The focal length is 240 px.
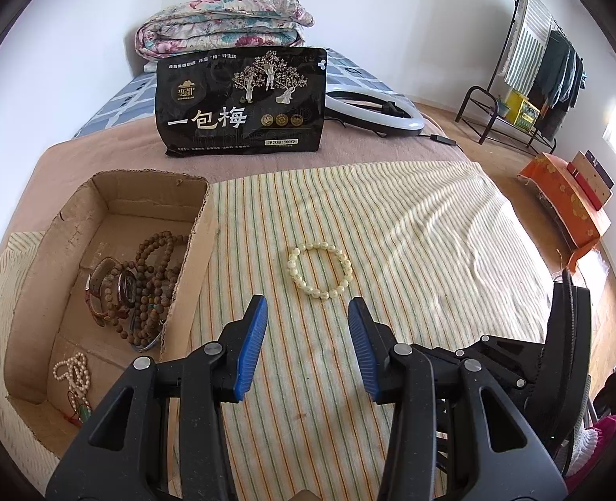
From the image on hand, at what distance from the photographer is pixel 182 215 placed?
22.5cm

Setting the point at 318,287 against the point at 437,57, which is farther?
the point at 437,57

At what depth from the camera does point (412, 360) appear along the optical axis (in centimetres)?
7.2

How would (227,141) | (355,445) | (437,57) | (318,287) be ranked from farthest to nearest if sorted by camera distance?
(437,57) > (227,141) > (318,287) > (355,445)

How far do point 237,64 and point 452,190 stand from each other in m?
0.36

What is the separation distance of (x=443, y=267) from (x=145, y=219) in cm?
33.5

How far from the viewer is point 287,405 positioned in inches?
6.08

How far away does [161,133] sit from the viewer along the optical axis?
10.54 inches

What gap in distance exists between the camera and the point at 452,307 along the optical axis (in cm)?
21.7

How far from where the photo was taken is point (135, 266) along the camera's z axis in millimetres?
175

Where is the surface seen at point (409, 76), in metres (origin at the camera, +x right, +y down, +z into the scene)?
(0.758, -1.277, 1.352)

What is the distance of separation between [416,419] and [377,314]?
16.2 centimetres

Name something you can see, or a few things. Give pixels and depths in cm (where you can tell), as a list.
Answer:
- wristwatch [126,286]: 16.0 cm
- black foil snack pouch [244,100]: 27.1 cm
- pale cream beaded bracelet [320,271]
- open brown cardboard box [195,245]: 15.8 cm
- white ring light [378,110]
- white pearl string [74,373]

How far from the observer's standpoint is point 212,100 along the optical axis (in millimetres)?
260

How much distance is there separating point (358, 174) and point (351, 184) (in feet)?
0.10

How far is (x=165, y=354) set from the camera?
0.376 ft

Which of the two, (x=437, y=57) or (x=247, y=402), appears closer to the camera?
(x=247, y=402)

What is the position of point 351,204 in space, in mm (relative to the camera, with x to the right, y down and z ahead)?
(50, -53, 275)
